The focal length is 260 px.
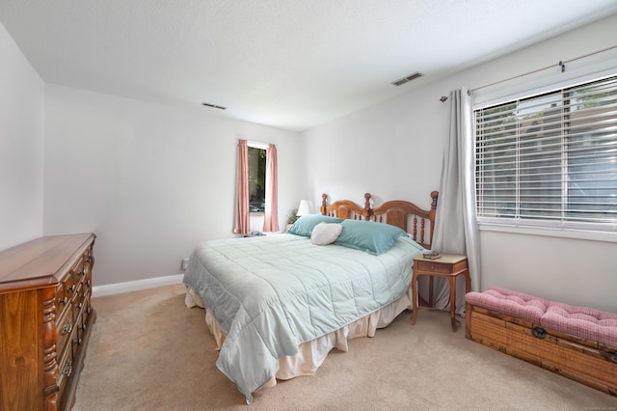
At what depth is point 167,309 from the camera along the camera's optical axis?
2.93 metres

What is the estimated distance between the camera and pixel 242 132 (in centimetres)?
439

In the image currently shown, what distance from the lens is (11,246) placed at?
6.95 feet

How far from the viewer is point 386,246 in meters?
2.78

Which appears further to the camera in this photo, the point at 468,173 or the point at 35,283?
the point at 468,173

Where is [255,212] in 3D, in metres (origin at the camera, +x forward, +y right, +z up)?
(4.69, -0.93, -0.13)

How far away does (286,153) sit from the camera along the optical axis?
4934 millimetres

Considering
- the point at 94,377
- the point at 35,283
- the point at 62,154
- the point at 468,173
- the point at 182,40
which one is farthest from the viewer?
the point at 62,154

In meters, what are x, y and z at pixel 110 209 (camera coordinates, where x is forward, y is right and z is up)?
(3.37, -2.53, -0.06)

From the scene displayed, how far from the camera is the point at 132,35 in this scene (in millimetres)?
2102

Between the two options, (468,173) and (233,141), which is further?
(233,141)

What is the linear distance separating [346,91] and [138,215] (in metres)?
3.16

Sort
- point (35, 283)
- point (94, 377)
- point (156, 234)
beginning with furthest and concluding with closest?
point (156, 234) > point (94, 377) > point (35, 283)

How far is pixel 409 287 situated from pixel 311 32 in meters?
2.49

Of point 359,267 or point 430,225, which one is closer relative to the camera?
point 359,267

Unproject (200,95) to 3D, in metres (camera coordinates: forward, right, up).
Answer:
(3.29, -1.35, 1.38)

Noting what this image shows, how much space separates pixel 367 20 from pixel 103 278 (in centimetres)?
404

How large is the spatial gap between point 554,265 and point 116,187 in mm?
4729

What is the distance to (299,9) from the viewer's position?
71.4 inches

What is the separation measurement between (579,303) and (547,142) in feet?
4.35

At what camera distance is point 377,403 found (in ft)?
5.09

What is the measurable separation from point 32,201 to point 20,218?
41cm

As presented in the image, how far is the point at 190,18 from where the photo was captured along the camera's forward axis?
1911 mm
